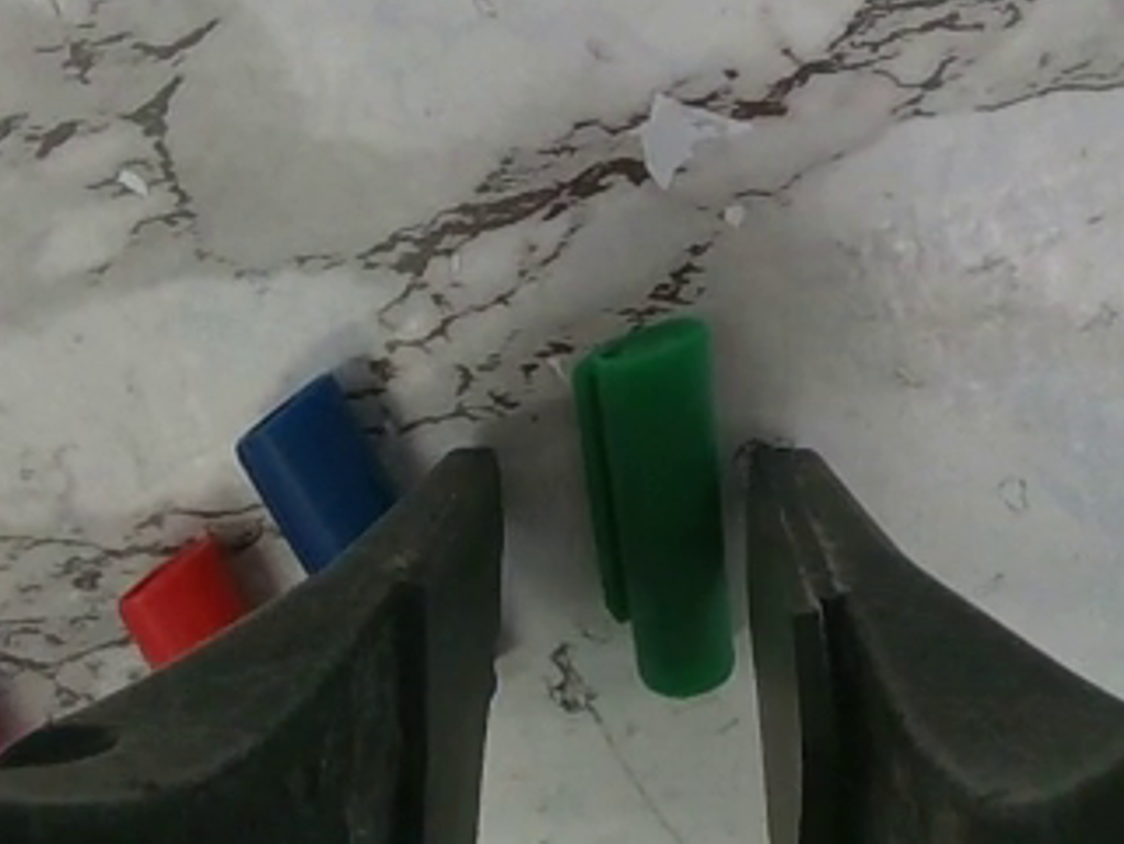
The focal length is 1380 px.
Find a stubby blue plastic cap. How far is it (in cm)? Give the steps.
Position in the image: (313, 471)
Opposite edges: (268, 503), (368, 445)
Size in pixels = √((368 − 268)² + (503 − 445)²) = 116 px
Physical size ≈ 1.2 cm
Depth = focal length × physical size ÷ size in pixels = 1380 × 1.2 ÷ 116 = 14.3 cm
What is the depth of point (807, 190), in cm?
14.2
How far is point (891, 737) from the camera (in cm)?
7.5
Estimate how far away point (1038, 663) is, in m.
0.088
